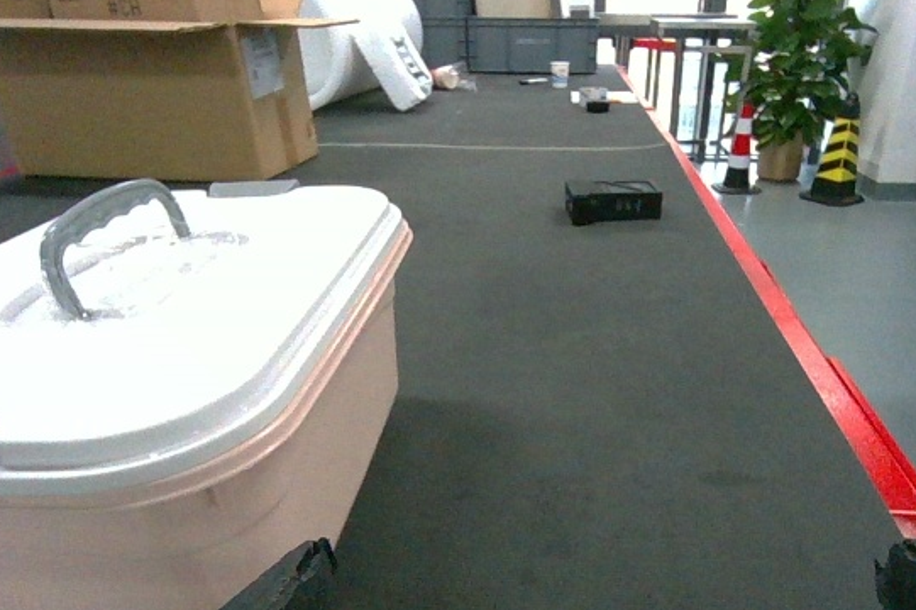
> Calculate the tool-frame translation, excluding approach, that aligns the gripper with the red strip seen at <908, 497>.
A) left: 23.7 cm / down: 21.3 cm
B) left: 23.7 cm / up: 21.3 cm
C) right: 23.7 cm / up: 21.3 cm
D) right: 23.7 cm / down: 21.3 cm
D) right: 23.7 cm / down: 21.3 cm
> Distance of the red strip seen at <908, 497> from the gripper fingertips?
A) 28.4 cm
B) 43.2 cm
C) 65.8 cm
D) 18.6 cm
B) 43.2 cm
